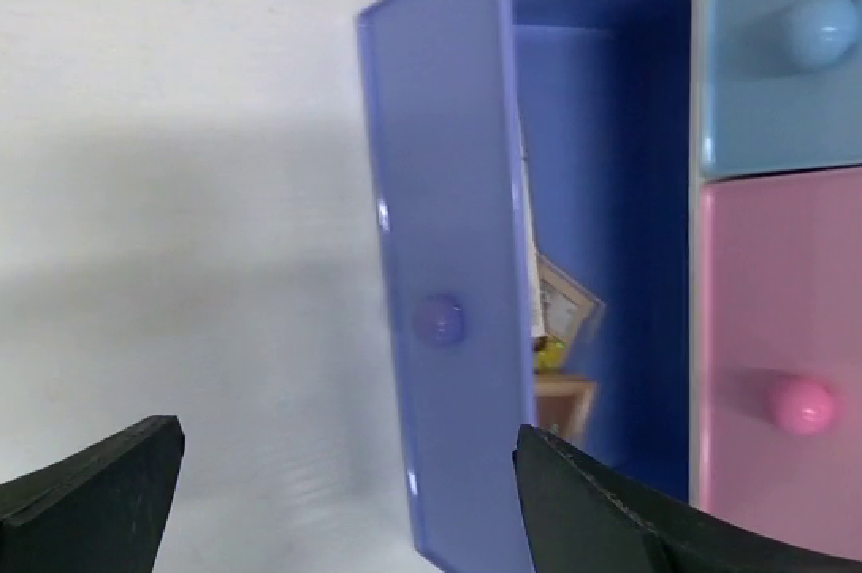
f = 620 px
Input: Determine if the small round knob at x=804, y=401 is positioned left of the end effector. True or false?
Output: False.
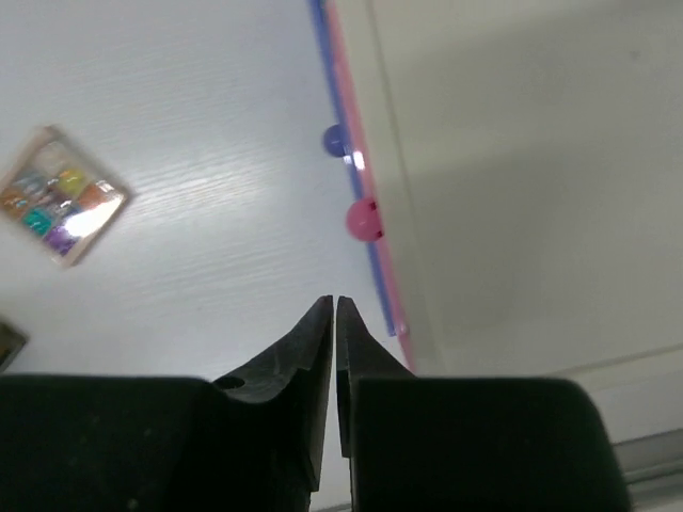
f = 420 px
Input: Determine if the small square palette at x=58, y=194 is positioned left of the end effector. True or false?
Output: True.
